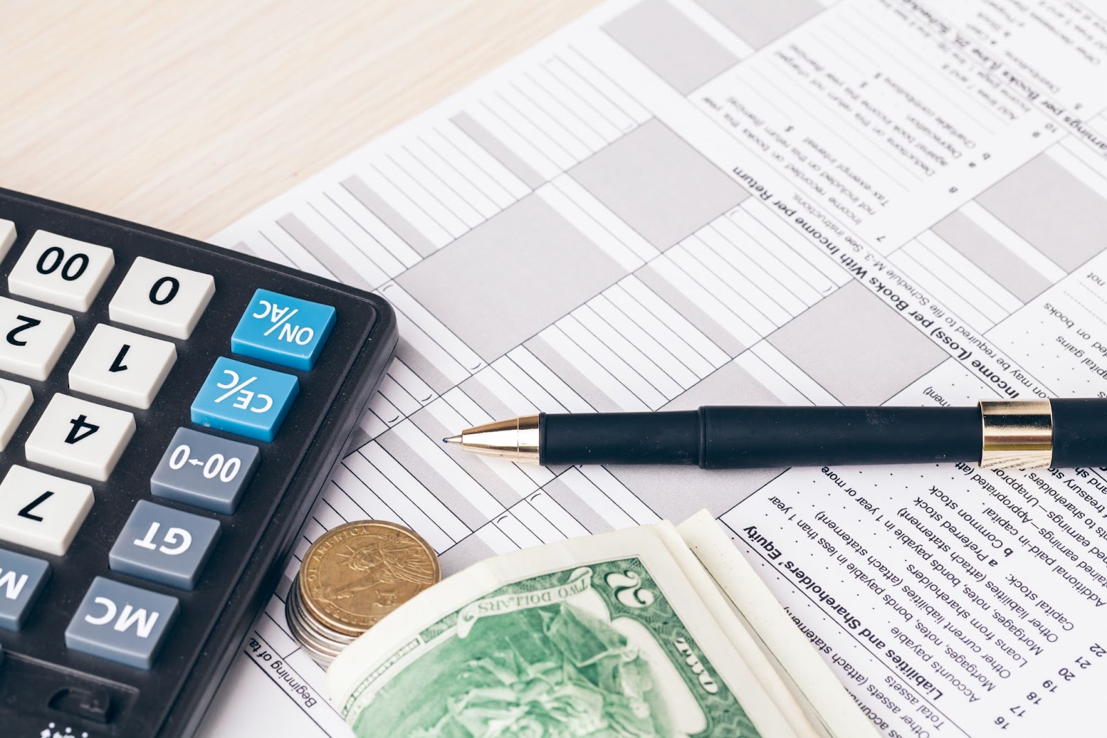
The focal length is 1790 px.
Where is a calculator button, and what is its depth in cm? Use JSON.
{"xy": [122, 623], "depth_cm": 30.2}
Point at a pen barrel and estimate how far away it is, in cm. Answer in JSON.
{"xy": [836, 435], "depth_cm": 33.5}
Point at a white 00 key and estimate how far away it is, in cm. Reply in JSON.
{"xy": [61, 271], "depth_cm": 34.1}
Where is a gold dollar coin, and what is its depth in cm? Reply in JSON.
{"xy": [364, 573], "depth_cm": 31.9}
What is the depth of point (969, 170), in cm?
38.8
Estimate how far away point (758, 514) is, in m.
0.337
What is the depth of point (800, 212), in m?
0.381
